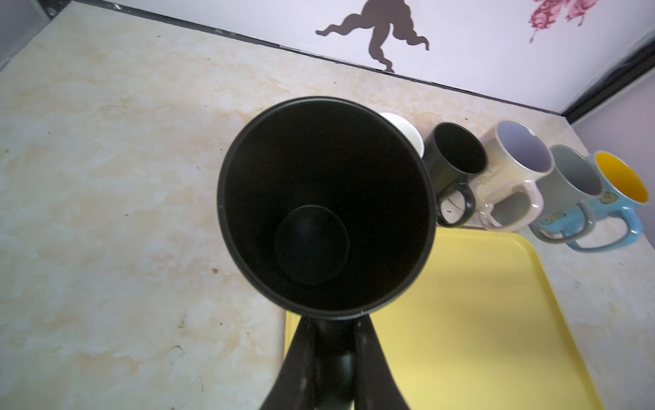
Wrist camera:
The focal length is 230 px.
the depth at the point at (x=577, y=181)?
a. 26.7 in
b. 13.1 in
b
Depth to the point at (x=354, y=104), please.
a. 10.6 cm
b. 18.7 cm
a
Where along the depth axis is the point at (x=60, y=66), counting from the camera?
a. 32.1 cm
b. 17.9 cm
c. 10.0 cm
a
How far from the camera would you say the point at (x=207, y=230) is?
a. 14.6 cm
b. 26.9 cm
b
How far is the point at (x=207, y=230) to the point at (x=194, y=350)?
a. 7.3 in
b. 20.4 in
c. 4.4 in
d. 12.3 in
c
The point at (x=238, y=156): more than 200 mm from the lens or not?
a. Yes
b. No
b
